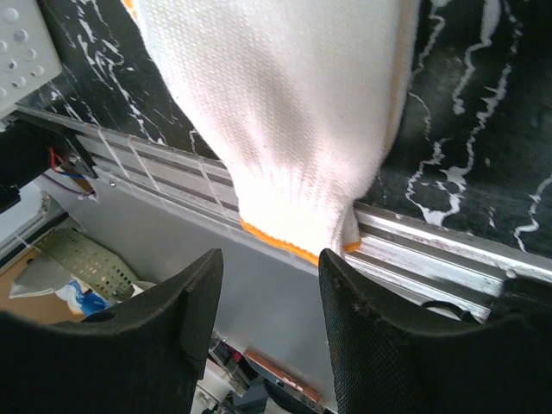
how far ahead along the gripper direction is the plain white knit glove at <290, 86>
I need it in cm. 4.7 cm
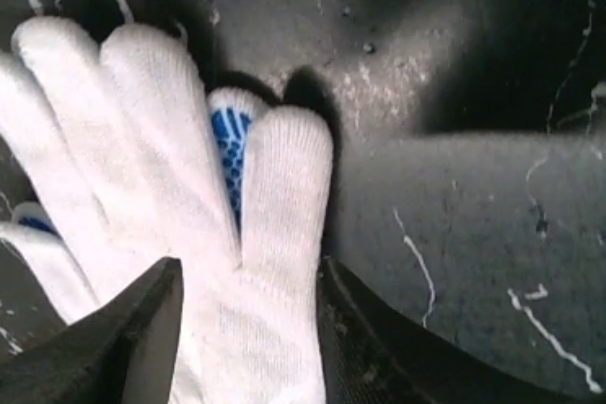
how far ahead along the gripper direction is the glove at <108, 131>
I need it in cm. 5.5 cm
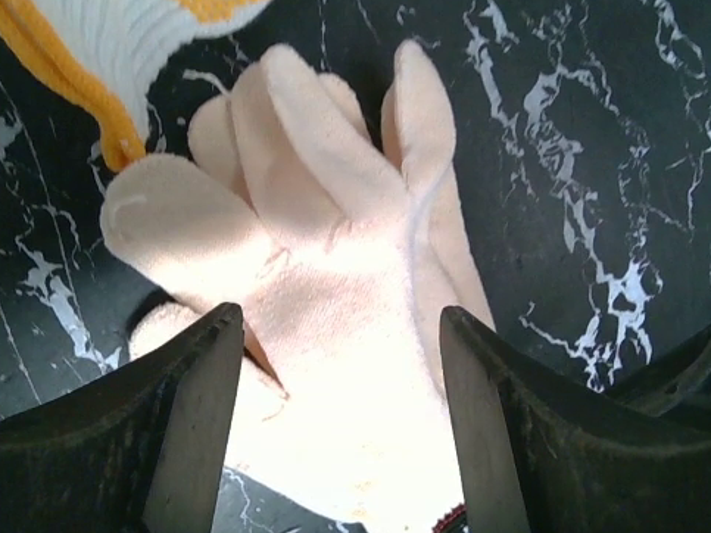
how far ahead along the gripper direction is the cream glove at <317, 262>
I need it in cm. 4.0 cm
